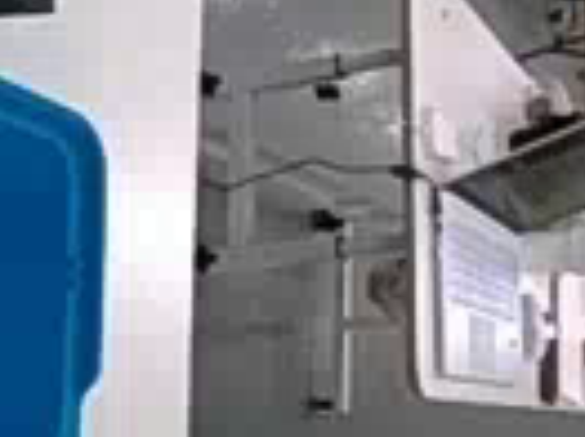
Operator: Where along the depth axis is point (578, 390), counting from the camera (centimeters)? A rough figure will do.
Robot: 185 centimeters
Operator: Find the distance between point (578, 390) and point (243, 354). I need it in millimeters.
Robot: 730 millimeters
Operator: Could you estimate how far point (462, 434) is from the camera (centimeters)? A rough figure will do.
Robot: 342 centimeters
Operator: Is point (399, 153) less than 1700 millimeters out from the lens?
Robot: No
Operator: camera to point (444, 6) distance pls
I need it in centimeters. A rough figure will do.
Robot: 135 centimeters
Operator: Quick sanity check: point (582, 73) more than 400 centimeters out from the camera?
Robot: Yes
